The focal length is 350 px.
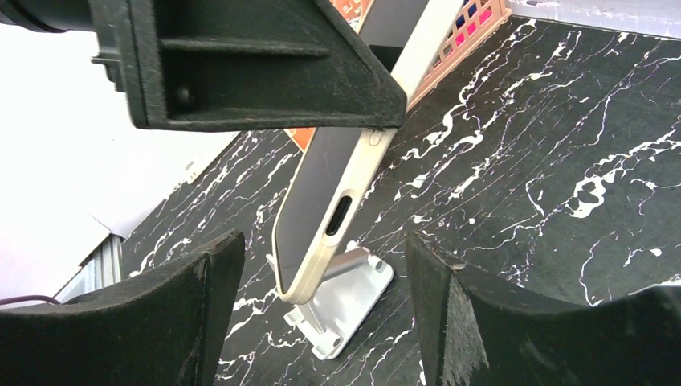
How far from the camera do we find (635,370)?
0.039 meters

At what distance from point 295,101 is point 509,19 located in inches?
18.08

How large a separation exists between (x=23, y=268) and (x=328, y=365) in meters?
0.682

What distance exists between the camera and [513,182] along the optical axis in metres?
0.339

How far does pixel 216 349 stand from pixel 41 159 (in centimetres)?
68.1

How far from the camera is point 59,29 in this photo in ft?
0.423

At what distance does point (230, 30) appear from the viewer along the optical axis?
10.4 centimetres

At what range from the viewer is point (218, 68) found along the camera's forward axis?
107mm

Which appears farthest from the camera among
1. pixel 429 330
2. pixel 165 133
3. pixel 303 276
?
pixel 165 133

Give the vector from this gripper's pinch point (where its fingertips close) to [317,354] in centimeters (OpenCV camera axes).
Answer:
(-1.4, 13.1, 17.8)

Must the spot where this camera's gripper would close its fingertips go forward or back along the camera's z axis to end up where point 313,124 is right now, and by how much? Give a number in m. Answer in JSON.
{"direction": "back", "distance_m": 0.033}

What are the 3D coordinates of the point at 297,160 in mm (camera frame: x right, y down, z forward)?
(-66, -55, 530)

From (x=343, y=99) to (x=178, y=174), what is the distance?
2.183 feet

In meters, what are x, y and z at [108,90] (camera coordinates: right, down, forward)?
(-0.399, -0.181, 0.589)

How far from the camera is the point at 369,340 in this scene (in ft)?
1.090

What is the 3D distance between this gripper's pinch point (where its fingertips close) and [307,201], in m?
0.033

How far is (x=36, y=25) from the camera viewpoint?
126 mm

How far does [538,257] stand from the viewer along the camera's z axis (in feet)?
0.964

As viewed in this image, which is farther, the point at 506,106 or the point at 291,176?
the point at 291,176

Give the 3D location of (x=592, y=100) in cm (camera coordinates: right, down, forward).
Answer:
(24.8, -9.5, 34.0)

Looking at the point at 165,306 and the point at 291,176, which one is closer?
the point at 165,306

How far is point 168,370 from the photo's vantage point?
0.082 m

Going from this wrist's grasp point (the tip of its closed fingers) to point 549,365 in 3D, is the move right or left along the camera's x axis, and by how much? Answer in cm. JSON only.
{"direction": "right", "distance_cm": 4.0}

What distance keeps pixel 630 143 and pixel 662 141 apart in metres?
0.021

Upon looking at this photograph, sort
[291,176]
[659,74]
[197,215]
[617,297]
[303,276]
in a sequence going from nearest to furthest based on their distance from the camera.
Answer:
[303,276] → [617,297] → [659,74] → [291,176] → [197,215]

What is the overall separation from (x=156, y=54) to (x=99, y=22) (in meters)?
0.033
